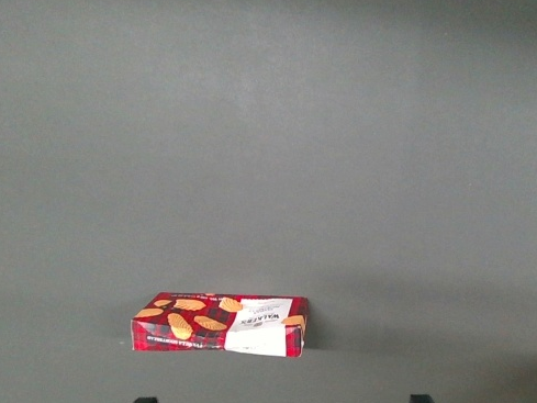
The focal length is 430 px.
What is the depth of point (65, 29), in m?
0.539
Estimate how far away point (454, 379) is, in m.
0.631
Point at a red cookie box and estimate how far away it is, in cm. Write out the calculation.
Position in the image: (255, 324)
Edge pixels: (132, 320), (304, 327)
Size in pixels = sqrt((304 - 132)^2 + (327 - 320)^2) = 172 px
True size ≈ 21.7 cm
Depth = focal length * true size / size in pixels = 430 * 21.7 / 172 = 54.2 cm
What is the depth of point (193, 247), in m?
0.600
